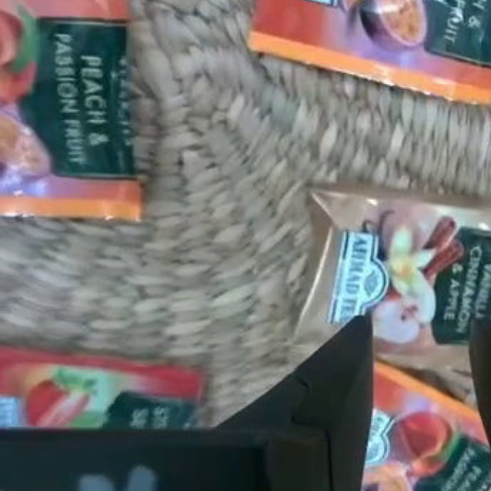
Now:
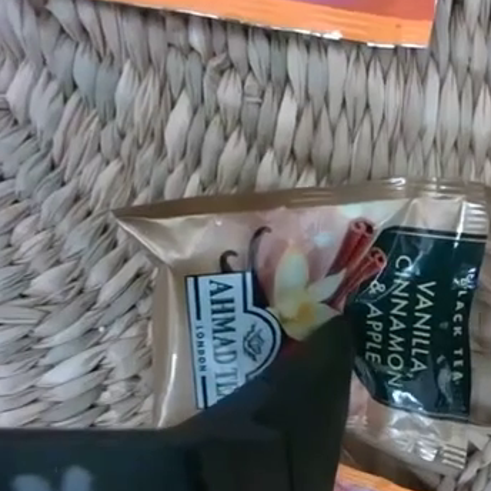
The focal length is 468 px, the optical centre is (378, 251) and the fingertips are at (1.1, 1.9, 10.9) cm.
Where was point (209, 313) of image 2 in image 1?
[350, 256]
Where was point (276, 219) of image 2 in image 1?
[397, 206]
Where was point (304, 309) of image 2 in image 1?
[406, 268]
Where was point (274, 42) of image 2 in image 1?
[395, 94]
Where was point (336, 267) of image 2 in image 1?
[428, 245]
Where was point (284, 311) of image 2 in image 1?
[394, 266]
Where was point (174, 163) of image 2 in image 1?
[322, 163]
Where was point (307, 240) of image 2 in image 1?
[414, 223]
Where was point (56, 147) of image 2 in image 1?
[250, 148]
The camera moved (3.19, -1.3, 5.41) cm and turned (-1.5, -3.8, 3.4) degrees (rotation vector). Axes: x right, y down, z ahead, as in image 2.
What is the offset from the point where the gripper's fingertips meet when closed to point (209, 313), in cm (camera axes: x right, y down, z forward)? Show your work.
In image 1: (350, 256)
Lens distortion: small
Corrected for the turn = (350, 256) rotated by (1.5, 3.8, -3.4) degrees = (381, 244)
Shift in x = 381 - 209 = 172 px
Pixels from centre = 381 - 378 = 3 px
Depth = (focal length * move right - pixels from centre * move ahead) / shift = (468 * 3.19 - 3 * 5.41) / 172 = (1492.92 - 16.23) / 172 = 1476.69 / 172 = 8.6 cm
Right of the camera = (x - centre x) * depth / focal length = (209 - 378) * 8.6 / 468 = -3.1 cm
Down from the camera = (y - centre y) * depth / focal length = (313 - 251) * 8.6 / 468 = 1.1 cm
Offset = (right, down, depth) - fingertips = (-3.1, 1.1, 8.6) - (1.1, 1.9, 10.9) = (-4.2, -0.8, -2.3) cm
Would the fingertips close on that exact spot? maybe
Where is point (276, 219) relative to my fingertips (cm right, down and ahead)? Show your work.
In image 1: (397, 206)
Lens distortion: small
Corrected for the turn = (397, 206) rotated by (1.5, 3.8, -3.4) degrees = (425, 191)
Shift in x = 425 - 276 = 149 px
Pixels from centre = 425 - 378 = 47 px
Depth = (focal length * move right - pixels from centre * move ahead) / shift = (468 * 3.19 - 47 * 5.41) / 149 = (1492.92 - 254.27) / 149 = 1238.65 / 149 = 8.3 cm
Right of the camera = (x - centre x) * depth / focal length = (276 - 378) * 8.3 / 468 = -1.8 cm
Down from the camera = (y - centre y) * depth / focal length = (219 - 251) * 8.3 / 468 = -0.6 cm
Offset = (right, down, depth) - fingertips = (-1.8, -0.6, 8.3) - (1.1, 1.9, 10.9) = (-2.9, -2.5, -2.6) cm
Would the fingertips close on that exact spot? no
